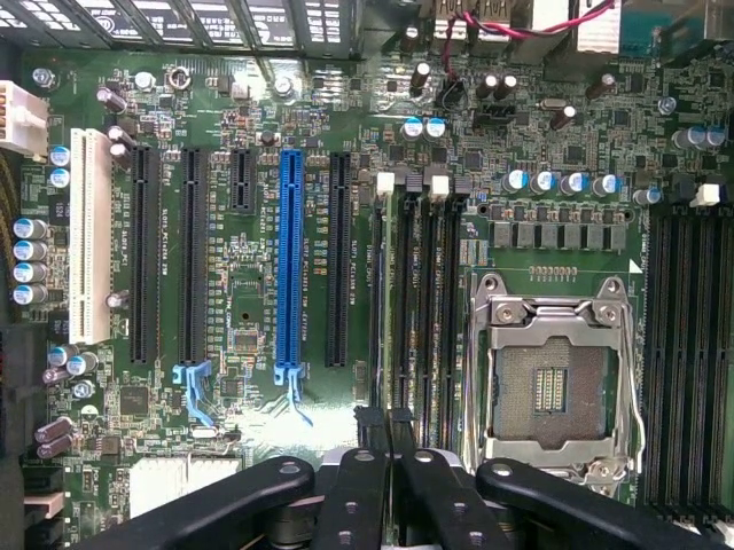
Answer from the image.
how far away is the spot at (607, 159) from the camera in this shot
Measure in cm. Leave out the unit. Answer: 20.3
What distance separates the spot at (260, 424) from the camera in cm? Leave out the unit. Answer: 19.9
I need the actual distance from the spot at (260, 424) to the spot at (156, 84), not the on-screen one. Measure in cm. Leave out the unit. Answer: 15.5
